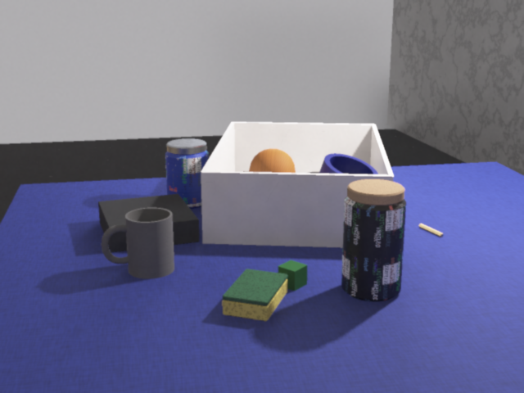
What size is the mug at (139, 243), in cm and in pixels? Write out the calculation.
Real span ≈ 10.0 cm
Edges: (101, 245), (172, 242)
Span in the image = √((172 − 101)² + (245 − 242)²) = 71 px
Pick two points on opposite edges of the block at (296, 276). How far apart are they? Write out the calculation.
Real span ≈ 3.9 cm
Edges: (289, 261), (301, 286)
Span in the image = √((301 − 289)² + (286 − 261)²) = 28 px
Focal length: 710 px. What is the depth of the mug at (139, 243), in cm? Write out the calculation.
Depth = focal length × real span / span in the image = 710 × 10.0 / 71 = 100.0 cm
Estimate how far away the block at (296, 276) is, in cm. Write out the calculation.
Depth = focal length × real span / span in the image = 710 × 3.9 / 28 = 98.9 cm
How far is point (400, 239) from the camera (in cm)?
93.2
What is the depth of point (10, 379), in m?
0.766
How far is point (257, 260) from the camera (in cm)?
108.4
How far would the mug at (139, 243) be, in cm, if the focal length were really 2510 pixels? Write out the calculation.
Depth = focal length × real span / span in the image = 2510 × 10.0 / 71 = 353.5 cm
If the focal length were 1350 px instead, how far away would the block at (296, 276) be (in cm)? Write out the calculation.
Depth = focal length × real span / span in the image = 1350 × 3.9 / 28 = 188.0 cm
